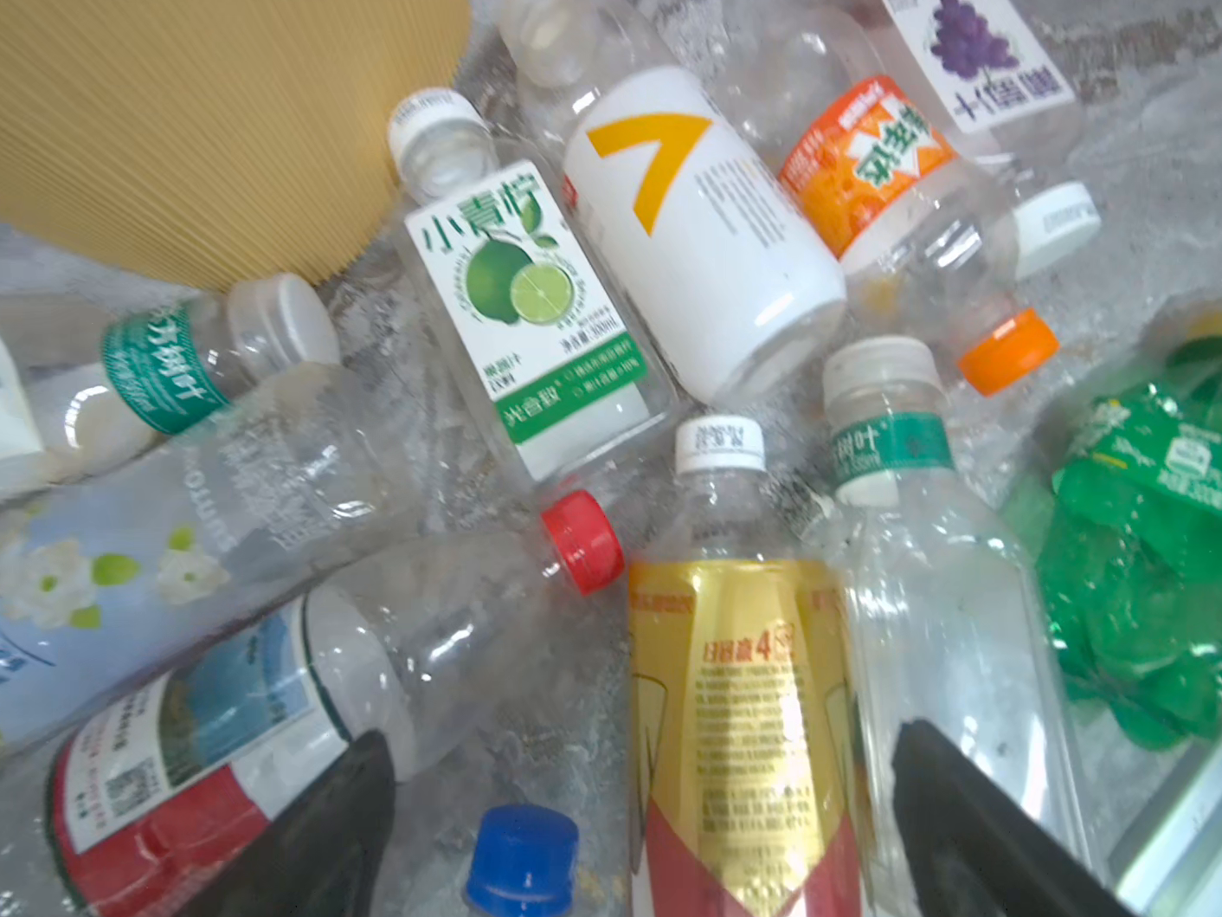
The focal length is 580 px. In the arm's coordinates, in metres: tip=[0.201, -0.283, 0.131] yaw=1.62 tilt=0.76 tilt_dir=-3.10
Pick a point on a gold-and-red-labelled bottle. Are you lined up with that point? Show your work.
Gold-and-red-labelled bottle: at (728, 701)
Where the gripper would land if it went straight down: (636, 703)
Offset right in the picture ≈ 0.024 m
Offset up in the picture ≈ 0.001 m
Picture right, in the arm's axes = (cos(yaw), sin(yaw)) = (cos(1.62), sin(1.62)) = (-0.049, 0.999)
Picture up, in the arm's axes = (-sin(yaw), cos(yaw)) = (-0.999, -0.049)
Move = offset right × picture right + offset up × picture up = 0.024 × (-0.049, 0.999) + 0.001 × (-0.999, -0.049) = (-0.002, 0.024) m
Goal = tip + move = (0.201, -0.283) + (-0.002, 0.024) = (0.199, -0.259) m
Distance to move = √((-0.002)² + 0.024²) = 0.024 m
Lined up (within 0.02 m)? 0.024 ≥ 0.02, so no
